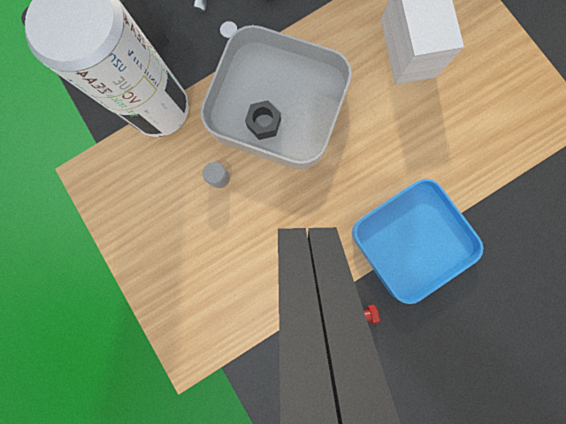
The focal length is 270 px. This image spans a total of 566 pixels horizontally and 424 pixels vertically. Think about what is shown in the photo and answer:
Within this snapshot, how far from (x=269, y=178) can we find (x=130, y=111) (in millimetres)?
138

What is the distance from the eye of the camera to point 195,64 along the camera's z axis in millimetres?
298

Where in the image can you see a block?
(420, 38)

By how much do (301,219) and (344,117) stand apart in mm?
120

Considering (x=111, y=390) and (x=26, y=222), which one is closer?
(x=111, y=390)

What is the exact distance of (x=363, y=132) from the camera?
28.4 cm

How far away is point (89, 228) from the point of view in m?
0.283

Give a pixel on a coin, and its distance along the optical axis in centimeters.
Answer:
(228, 29), 29.9 centimeters

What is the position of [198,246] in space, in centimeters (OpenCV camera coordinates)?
(-8.8, 3.6, 27.8)

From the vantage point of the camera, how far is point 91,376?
96.2 centimetres

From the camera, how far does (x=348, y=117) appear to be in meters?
0.286

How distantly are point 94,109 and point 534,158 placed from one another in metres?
0.473

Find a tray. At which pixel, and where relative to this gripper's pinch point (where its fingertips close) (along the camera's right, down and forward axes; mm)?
[416,241], offset (126, 18, 169)

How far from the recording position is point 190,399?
945 mm

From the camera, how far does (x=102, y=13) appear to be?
172 mm

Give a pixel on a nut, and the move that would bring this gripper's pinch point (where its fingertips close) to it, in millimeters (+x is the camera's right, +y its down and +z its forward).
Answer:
(260, 111), offset (-32, -116, 179)

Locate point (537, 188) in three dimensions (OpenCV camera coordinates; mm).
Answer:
(260, -24, 274)

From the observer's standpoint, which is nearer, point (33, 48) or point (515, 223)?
point (33, 48)

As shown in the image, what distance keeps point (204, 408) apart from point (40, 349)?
641 millimetres

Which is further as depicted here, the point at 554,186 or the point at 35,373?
the point at 35,373

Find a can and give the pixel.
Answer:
[108,61]

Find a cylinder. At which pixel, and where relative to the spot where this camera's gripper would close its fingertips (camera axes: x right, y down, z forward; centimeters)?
(216, 175), offset (-7.4, -4.8, 16.2)

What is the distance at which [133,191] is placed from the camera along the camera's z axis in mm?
285
